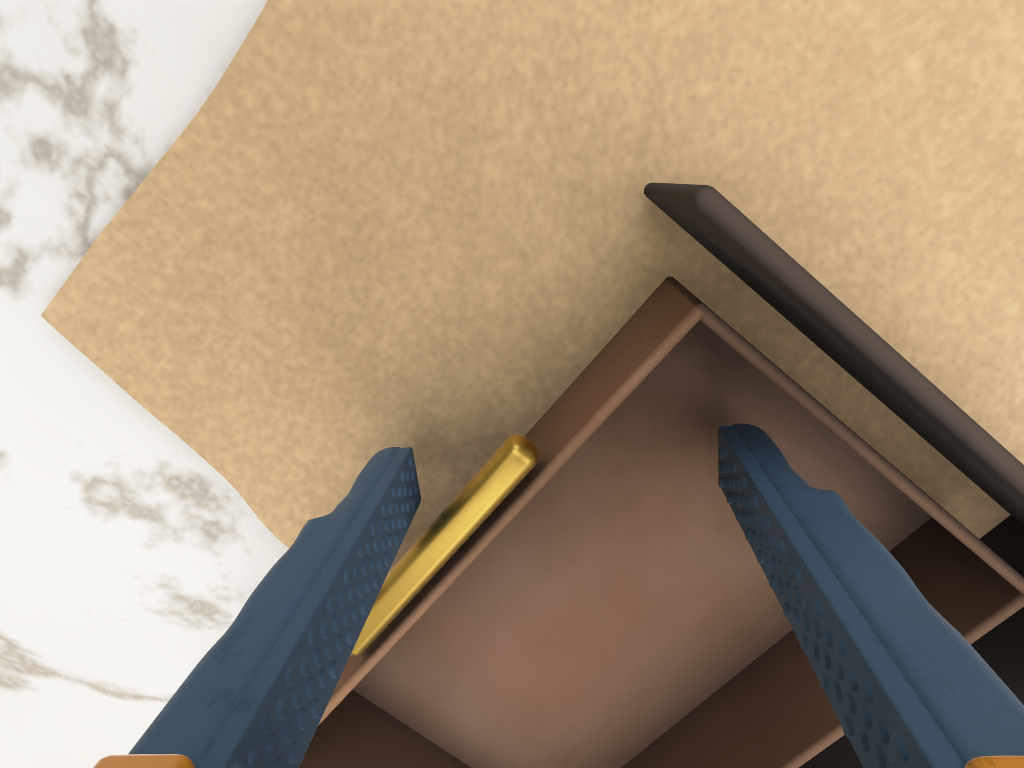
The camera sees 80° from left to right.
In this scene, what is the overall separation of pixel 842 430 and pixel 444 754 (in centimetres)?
18.0

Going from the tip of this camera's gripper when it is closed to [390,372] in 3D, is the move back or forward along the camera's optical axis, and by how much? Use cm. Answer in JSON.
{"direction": "forward", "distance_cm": 1.9}

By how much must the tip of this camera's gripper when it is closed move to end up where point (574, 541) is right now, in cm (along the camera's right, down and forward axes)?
(0.6, 2.7, 2.5)

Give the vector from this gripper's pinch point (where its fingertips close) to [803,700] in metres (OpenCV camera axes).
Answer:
(0.070, 0.069, 0.009)

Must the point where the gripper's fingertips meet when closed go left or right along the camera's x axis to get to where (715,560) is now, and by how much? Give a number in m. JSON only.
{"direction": "right", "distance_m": 0.049}

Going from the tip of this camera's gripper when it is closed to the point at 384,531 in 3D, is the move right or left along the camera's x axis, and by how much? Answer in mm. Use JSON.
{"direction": "left", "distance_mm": 43}

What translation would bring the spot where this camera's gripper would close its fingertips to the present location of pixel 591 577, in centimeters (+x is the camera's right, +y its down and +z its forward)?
(1.1, 4.0, 2.9)

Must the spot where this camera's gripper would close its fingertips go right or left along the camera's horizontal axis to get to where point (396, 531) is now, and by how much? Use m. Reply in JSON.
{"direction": "left", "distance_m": 0.042}

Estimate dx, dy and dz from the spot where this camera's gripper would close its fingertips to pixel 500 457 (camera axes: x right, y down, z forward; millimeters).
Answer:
(-17, -5, -22)

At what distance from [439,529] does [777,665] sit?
0.12 m

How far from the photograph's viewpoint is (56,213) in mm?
182

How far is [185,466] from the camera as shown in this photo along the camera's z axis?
0.21 metres

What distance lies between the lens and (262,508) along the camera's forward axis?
199 millimetres

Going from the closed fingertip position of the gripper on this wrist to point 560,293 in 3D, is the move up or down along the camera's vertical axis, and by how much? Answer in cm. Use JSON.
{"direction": "up", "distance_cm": 4.7}

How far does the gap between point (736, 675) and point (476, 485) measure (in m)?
0.12

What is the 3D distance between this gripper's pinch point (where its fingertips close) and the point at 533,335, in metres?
0.04

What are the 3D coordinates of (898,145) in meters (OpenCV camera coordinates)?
(0.098, -0.061, 0.156)

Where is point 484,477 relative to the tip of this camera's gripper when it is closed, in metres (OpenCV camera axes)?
(-0.021, 0.000, -0.020)

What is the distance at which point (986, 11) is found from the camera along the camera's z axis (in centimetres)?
14.5

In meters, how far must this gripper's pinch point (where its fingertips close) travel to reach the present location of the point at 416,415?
0.05
